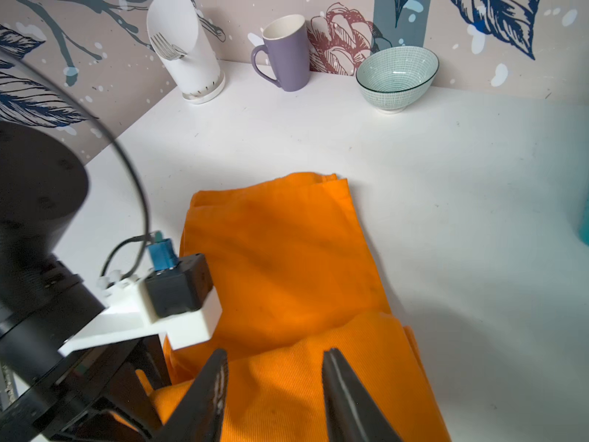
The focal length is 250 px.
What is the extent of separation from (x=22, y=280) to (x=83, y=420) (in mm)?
84

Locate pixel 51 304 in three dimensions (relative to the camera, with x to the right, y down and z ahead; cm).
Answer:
(-15.3, 4.9, 14.2)

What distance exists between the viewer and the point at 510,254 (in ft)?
0.916

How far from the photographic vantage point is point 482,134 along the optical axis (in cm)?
36.8

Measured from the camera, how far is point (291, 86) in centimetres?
50.5

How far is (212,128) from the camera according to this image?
20.18 inches

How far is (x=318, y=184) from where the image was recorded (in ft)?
1.159

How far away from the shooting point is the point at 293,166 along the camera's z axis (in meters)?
0.407

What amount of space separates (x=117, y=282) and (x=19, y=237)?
6.1 cm

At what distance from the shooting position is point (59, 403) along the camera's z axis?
123mm

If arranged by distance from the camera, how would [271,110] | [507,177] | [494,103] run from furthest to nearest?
1. [271,110]
2. [494,103]
3. [507,177]

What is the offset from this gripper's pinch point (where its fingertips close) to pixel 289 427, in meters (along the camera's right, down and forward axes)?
(0.004, 0.075, 0.067)

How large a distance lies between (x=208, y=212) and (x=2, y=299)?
23.6 cm

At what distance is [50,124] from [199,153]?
0.389m

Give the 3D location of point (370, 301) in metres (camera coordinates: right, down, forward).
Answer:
(0.078, 0.078, 0.270)

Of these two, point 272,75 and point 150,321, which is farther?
point 272,75

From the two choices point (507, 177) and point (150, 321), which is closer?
point (150, 321)

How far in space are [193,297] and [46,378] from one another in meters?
0.093

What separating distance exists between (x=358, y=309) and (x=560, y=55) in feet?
1.357

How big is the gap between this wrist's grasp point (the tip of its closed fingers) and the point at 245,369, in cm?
11.0

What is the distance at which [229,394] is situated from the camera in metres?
0.172

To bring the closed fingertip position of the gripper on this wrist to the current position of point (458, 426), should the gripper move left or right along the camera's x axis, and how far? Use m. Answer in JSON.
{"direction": "right", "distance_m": 0.140}

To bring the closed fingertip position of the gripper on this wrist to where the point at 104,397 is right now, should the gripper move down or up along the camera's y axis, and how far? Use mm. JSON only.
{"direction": "down", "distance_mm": 48}

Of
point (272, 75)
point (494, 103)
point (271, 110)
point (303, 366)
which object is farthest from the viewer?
point (272, 75)

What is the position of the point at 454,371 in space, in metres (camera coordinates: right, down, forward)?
(0.140, 0.124, 0.235)

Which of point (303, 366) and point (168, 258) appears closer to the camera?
point (168, 258)

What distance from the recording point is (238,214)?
34.7cm
